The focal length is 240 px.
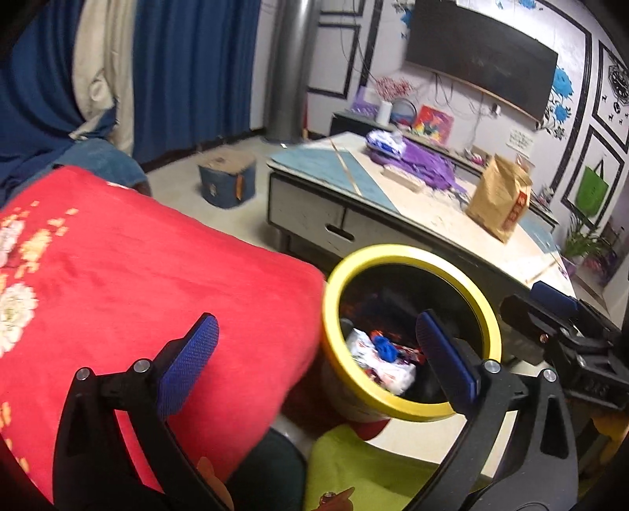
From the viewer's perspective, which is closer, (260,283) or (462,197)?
(260,283)

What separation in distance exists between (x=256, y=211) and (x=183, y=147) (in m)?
1.041

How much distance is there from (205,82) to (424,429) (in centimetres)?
238.8

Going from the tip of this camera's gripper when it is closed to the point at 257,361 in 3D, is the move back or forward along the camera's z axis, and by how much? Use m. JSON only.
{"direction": "forward", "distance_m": 0.026}

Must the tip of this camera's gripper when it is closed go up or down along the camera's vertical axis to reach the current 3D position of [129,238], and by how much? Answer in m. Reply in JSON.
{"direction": "up", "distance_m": 0.048}

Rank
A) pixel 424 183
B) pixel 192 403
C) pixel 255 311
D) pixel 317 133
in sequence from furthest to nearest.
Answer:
pixel 317 133 > pixel 424 183 > pixel 255 311 > pixel 192 403

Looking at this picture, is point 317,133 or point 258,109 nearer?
point 258,109

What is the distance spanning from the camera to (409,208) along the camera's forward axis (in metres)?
0.674

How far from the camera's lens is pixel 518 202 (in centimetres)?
53.5

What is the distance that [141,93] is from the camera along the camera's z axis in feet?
3.499

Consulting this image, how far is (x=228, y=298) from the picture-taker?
18.3 centimetres

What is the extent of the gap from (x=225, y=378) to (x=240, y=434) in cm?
4.2

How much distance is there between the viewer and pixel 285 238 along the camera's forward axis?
3.281 ft

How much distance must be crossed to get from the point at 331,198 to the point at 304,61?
1.825 m

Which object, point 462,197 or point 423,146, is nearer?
point 462,197

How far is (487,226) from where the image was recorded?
2.166 feet

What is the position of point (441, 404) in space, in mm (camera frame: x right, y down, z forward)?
(135, 164, 192)

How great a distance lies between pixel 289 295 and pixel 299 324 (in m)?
0.027

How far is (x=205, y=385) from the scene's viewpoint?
0.129 m

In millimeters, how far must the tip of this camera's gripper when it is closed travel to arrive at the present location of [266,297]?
76

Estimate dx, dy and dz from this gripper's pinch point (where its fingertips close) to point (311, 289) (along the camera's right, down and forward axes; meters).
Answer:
(-0.003, 0.003, 0.100)

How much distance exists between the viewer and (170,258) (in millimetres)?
203

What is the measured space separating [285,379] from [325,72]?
2.486 m

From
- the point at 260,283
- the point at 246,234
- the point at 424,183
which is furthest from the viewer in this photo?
the point at 246,234

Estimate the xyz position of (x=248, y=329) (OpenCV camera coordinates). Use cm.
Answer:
(-4.9, 6.0, 16.9)

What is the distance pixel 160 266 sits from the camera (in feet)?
0.636

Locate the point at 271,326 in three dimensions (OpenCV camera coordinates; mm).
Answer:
(-34, 59, 179)
